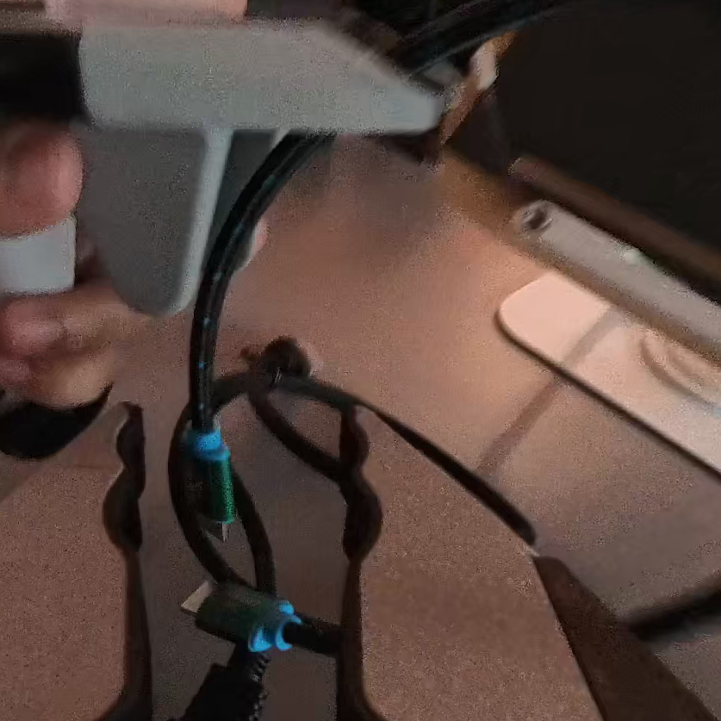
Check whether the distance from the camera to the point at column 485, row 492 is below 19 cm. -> No.
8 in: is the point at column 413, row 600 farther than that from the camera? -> No.
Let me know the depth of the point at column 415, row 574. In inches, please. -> 3.5
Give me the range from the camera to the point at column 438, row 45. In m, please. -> 0.137
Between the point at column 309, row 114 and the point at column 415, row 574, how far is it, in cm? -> 8.7
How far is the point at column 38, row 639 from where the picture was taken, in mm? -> 70
